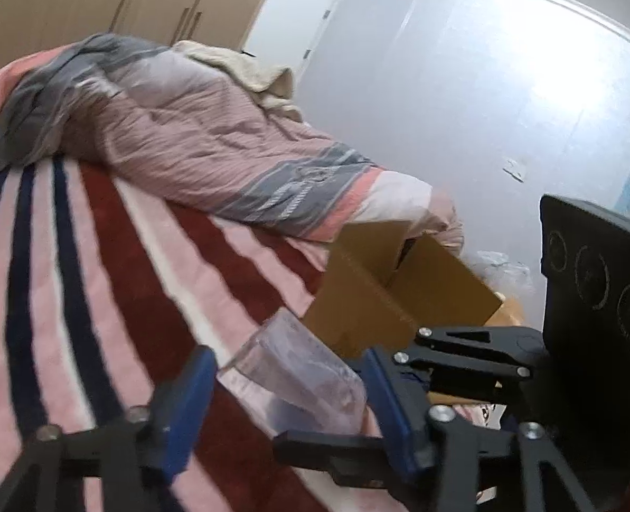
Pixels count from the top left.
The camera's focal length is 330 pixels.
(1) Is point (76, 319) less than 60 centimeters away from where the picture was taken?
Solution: Yes.
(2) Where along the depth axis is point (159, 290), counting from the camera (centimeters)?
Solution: Estimated at 36 centimeters.
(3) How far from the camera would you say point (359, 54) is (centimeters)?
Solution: 244 centimeters, roughly.
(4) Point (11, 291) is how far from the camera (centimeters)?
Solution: Estimated at 24 centimeters.
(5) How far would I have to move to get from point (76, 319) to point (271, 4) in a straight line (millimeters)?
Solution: 2968 millimeters
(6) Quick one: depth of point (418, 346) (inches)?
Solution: It's 6 inches away.
